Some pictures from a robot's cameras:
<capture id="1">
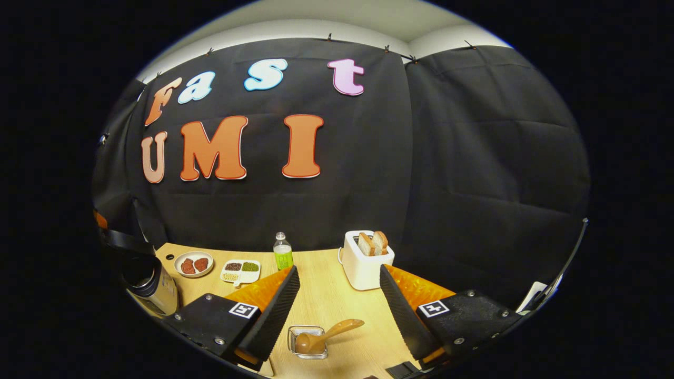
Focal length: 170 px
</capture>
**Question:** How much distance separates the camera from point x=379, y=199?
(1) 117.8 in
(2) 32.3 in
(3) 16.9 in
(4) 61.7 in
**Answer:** (2) 32.3 in

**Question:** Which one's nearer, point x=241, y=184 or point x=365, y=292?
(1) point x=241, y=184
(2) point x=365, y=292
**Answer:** (2) point x=365, y=292

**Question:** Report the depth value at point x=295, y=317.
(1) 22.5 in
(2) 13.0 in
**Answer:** (2) 13.0 in

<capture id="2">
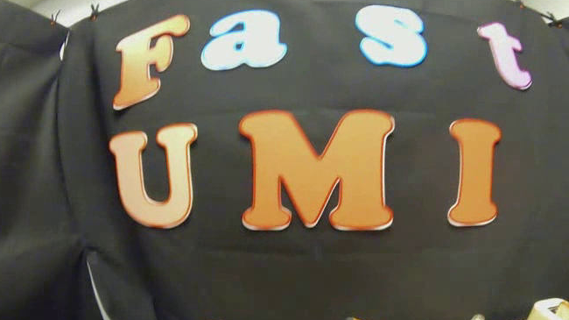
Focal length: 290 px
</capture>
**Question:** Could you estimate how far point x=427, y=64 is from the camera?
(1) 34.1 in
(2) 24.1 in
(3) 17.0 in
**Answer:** (2) 24.1 in

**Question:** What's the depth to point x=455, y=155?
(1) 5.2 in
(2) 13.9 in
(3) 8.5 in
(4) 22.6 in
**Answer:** (4) 22.6 in

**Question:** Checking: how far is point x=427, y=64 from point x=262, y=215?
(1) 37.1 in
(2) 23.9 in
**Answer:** (2) 23.9 in

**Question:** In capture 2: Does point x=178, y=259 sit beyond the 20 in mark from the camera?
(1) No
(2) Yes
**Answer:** (2) Yes

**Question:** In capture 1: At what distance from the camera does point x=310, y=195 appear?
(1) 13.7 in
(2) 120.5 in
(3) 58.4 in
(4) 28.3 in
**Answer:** (4) 28.3 in

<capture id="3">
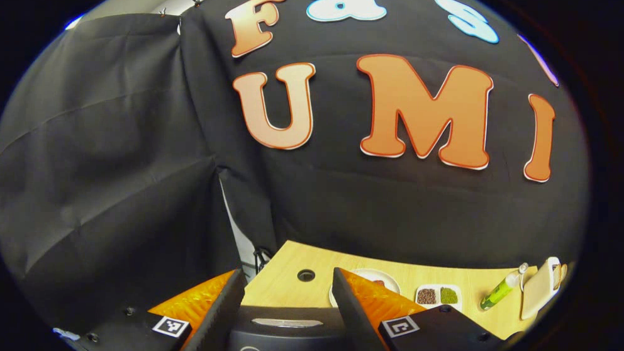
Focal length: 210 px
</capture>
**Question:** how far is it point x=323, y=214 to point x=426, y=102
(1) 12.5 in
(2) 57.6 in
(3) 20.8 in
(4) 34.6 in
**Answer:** (3) 20.8 in

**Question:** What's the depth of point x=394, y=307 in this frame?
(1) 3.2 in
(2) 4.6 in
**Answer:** (1) 3.2 in

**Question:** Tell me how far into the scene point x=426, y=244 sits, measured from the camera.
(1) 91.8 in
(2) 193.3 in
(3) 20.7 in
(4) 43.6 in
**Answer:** (3) 20.7 in

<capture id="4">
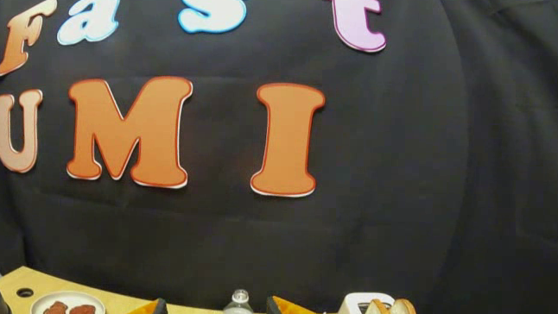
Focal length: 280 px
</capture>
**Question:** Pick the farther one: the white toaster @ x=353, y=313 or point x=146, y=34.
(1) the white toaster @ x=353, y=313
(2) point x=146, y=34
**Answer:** (2) point x=146, y=34

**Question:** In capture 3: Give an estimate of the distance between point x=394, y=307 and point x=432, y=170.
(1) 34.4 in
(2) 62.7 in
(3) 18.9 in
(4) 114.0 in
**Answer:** (3) 18.9 in

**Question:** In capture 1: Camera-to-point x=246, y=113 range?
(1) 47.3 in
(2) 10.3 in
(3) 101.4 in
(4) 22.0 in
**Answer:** (4) 22.0 in

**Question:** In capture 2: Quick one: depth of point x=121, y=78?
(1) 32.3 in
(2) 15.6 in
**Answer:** (1) 32.3 in

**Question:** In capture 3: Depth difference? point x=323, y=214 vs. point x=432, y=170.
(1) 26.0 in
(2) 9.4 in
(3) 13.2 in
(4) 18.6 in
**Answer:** (2) 9.4 in

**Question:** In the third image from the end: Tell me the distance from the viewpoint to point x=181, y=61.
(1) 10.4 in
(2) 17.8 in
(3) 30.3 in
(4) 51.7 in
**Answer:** (3) 30.3 in

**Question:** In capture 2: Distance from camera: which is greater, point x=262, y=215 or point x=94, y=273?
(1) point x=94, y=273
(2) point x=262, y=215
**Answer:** (1) point x=94, y=273

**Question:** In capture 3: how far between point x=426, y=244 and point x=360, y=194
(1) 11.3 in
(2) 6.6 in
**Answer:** (1) 11.3 in

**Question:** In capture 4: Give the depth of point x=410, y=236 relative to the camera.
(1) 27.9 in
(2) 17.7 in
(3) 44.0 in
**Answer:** (1) 27.9 in

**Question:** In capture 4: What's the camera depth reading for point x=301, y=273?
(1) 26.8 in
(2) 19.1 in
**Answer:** (1) 26.8 in

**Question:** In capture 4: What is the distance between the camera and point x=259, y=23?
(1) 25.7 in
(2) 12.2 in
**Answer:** (1) 25.7 in

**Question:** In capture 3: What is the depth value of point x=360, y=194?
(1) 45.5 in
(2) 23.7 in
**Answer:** (2) 23.7 in

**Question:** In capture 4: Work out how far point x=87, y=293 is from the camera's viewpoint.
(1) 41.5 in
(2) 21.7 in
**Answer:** (2) 21.7 in

